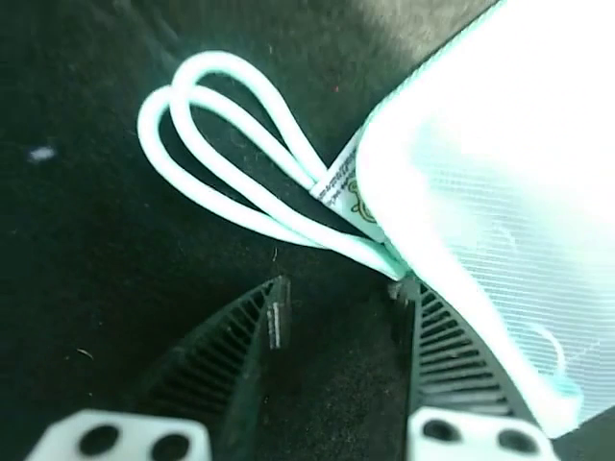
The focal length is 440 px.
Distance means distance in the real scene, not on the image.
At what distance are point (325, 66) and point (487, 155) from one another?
6.0cm

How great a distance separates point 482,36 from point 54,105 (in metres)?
0.136

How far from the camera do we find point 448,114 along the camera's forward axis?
5.48 inches

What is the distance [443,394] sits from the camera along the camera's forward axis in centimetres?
8.4

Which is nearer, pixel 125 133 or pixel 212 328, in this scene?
pixel 212 328

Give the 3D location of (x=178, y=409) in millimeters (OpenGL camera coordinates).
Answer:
(-23, -35, -83)

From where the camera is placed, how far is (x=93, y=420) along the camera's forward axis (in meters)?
0.074

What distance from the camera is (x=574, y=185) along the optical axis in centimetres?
14.5

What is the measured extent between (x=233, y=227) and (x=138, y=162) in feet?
0.124

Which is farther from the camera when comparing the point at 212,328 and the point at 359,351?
the point at 359,351

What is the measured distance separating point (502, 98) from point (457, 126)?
0.050 ft

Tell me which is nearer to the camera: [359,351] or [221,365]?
[221,365]

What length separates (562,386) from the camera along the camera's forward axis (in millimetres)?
169

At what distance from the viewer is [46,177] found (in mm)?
148

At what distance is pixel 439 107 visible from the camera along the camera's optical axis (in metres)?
0.139

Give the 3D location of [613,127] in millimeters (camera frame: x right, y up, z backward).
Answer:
(99, 31, -140)

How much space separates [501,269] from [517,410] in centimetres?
8.5

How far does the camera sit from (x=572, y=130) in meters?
0.140

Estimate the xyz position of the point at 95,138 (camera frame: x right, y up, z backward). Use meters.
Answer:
(-0.068, 0.028, -0.144)

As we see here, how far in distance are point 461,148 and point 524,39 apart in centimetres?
3.6

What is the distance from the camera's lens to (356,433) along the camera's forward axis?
0.179 meters
